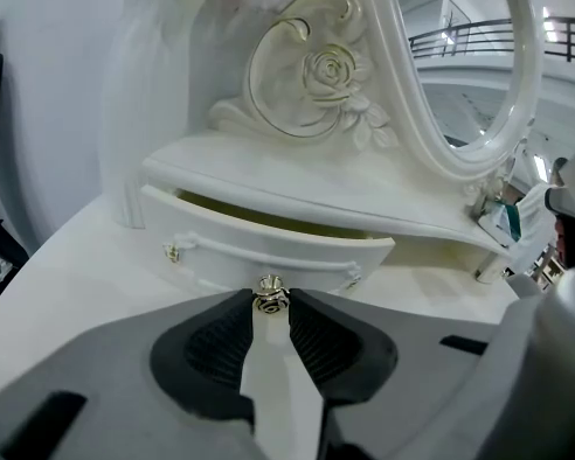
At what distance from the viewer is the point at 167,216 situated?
0.091m

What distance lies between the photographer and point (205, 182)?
89 mm

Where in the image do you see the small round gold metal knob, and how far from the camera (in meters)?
[270, 297], 0.104 meters

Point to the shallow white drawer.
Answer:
[247, 245]

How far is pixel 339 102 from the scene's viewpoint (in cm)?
16.4

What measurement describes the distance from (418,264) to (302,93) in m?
0.315

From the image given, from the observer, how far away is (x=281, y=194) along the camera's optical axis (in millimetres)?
100

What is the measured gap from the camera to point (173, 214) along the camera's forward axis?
0.090 meters

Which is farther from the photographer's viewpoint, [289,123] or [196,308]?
[289,123]

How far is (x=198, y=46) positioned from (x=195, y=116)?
0.072 m

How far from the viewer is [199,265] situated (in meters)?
0.106

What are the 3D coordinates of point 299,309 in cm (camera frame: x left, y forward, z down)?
(-0.7, 9.8, 4.5)

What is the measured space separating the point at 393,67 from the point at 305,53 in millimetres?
107

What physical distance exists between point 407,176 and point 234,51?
0.978ft

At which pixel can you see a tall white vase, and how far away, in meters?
(159, 83), 0.086 meters

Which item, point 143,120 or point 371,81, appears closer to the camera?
point 143,120

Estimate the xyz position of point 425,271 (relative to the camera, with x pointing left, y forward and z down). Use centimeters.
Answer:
(-23.5, 26.5, 7.6)

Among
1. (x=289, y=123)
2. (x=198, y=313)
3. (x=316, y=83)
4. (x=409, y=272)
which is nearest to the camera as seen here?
(x=198, y=313)

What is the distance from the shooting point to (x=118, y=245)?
122mm

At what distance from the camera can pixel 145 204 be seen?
9.0cm
